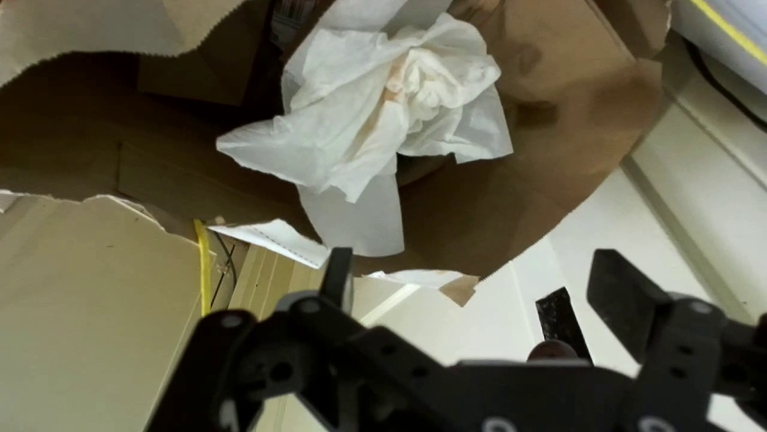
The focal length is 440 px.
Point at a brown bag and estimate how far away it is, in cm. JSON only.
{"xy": [538, 198], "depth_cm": 35.2}
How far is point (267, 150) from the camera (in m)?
0.217
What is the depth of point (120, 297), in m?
1.189
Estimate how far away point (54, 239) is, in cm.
114.3
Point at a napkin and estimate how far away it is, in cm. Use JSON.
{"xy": [383, 120], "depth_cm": 24.3}
